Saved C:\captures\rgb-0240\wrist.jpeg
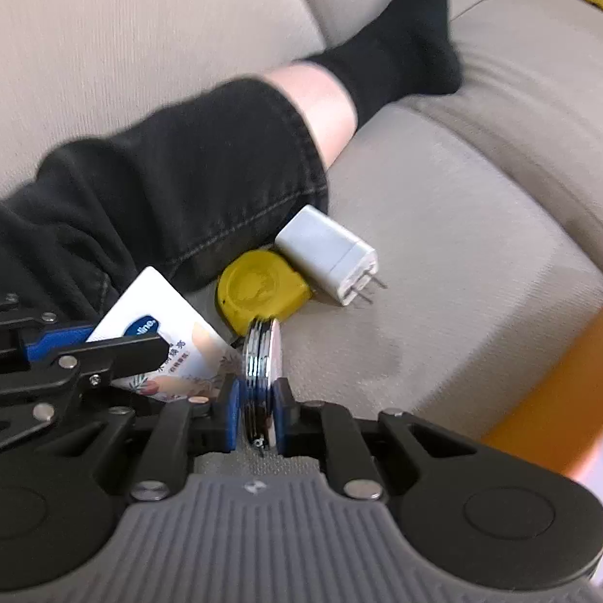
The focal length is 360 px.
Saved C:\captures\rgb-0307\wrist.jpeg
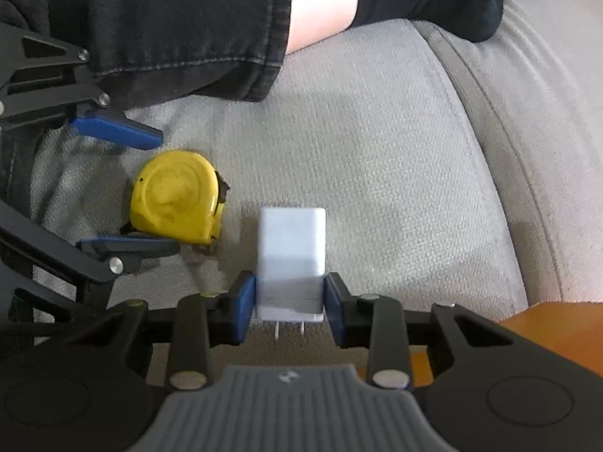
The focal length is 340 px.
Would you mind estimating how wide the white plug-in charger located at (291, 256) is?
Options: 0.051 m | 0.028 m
0.028 m
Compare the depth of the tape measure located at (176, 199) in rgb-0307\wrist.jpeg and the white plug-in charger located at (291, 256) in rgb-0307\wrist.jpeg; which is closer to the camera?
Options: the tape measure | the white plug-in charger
the white plug-in charger
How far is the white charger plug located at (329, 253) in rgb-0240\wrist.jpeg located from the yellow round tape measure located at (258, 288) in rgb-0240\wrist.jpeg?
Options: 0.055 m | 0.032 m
0.055 m
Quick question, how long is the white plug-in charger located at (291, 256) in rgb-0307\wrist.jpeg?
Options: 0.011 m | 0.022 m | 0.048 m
0.048 m
